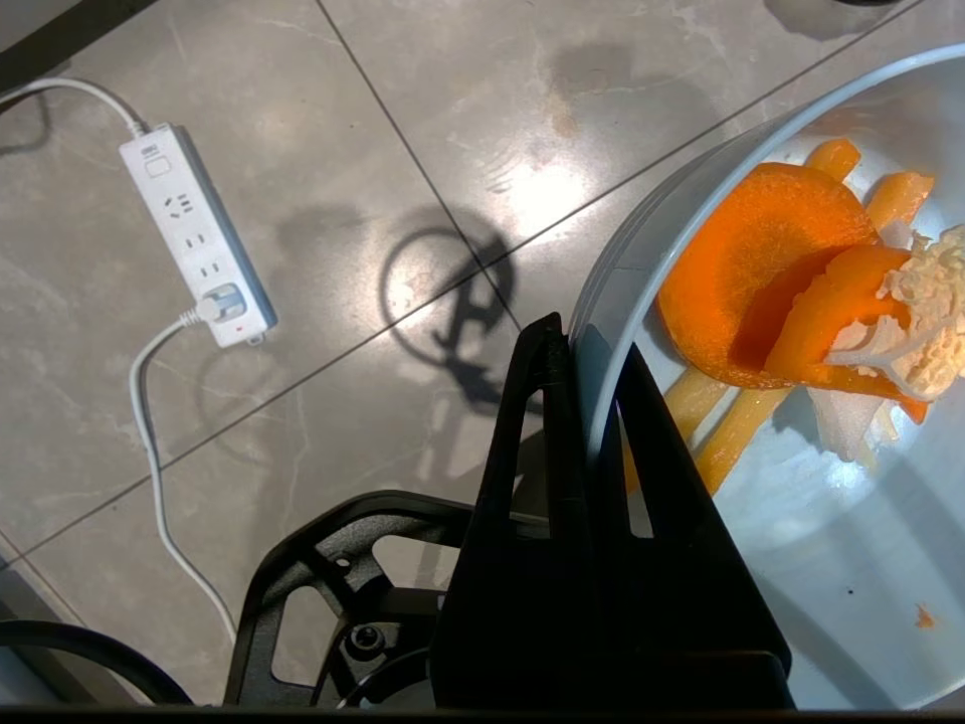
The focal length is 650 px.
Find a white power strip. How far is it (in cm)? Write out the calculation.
Position in the image: (161, 159)
Edges: (148, 132), (252, 341)
Size in pixels = √((252 - 148)² + (341 - 132)²) = 233 px
Real size ≈ 21.7 cm
Distance = focal length · real size / size in pixels = 650 · 21.7 / 233 = 60.5 cm
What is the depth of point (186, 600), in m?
0.750
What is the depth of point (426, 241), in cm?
68.2
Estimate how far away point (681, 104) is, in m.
0.671
